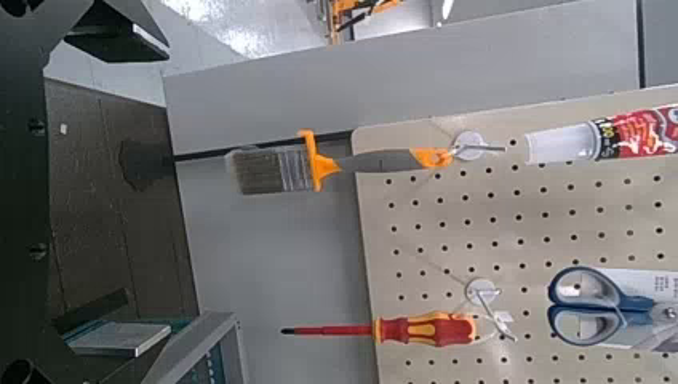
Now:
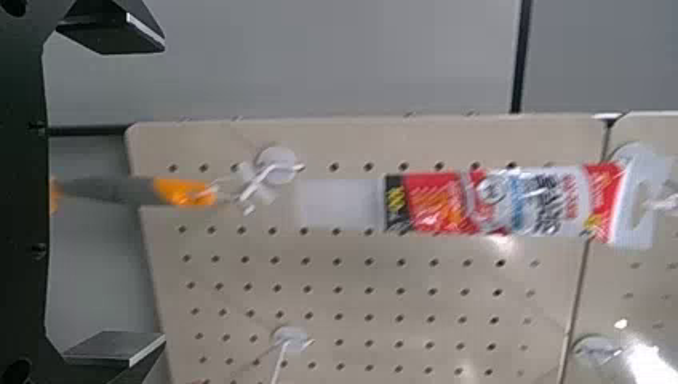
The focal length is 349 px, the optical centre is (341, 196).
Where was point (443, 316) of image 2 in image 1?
[612, 255]
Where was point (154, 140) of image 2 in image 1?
[372, 138]
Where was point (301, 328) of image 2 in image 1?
[490, 280]
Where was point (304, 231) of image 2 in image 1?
[491, 194]
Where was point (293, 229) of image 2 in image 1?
[482, 195]
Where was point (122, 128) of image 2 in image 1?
[349, 133]
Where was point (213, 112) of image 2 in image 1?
[406, 118]
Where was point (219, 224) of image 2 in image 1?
[422, 198]
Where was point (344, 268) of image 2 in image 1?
[525, 222]
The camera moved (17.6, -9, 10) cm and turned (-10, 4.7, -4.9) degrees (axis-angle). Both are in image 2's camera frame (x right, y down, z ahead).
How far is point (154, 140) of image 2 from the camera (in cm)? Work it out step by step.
Same point in image 1: (372, 138)
Lens distortion: small
Corrected for the turn = (372, 138) rotated by (10, -4.7, 4.9) degrees = (352, 75)
Parallax in x = 352 − 154 = 198 px
Pixels from centre = 352 − 341 = 11 px
Depth = (focal length × move right − pixels from centre × move ahead) ÷ parallax = (349 × 17.6 − 11 × 10) ÷ 198 = (6142.4 − 110) ÷ 198 = 6032.4 ÷ 198 = 30.5 cm
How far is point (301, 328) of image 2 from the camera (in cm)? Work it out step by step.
Same point in image 1: (490, 280)
Lens distortion: small
Corrected for the turn = (490, 280) rotated by (10, -4.7, 4.9) degrees = (449, 226)
Parallax in x = 449 − 301 = 148 px
Pixels from centre = 449 − 341 = 108 px
Depth = (focal length × move right − pixels from centre × move ahead) ÷ parallax = (349 × 17.6 − 108 × 10) ÷ 148 = (6142.4 − 1080) ÷ 148 = 5062.4 ÷ 148 = 34.2 cm
